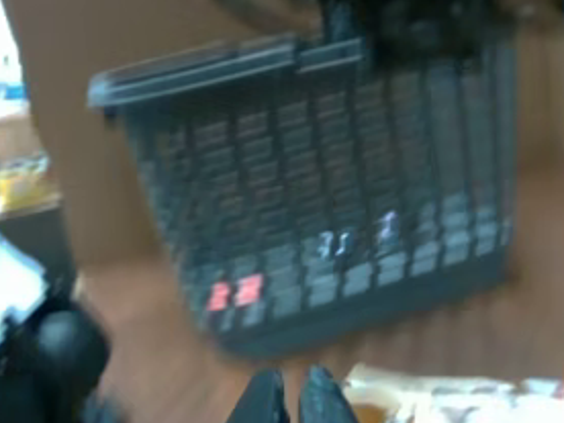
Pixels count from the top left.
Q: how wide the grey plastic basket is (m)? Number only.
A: 0.344
